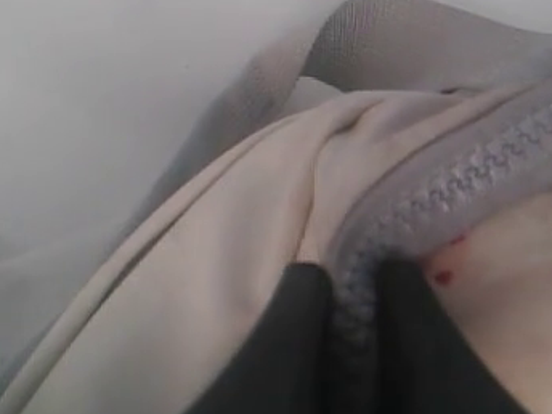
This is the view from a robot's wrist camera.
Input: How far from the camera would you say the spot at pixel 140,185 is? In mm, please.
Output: Approx. 291 millimetres.
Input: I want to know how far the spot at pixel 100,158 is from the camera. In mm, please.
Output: Approx. 292 millimetres.
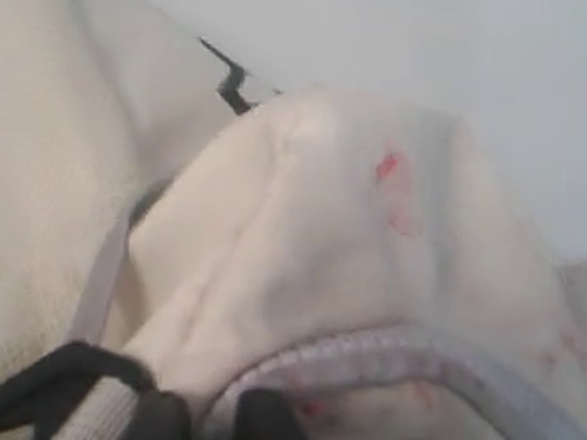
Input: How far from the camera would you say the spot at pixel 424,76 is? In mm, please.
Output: Approx. 421 millimetres.
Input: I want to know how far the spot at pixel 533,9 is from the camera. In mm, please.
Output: Approx. 478 millimetres.
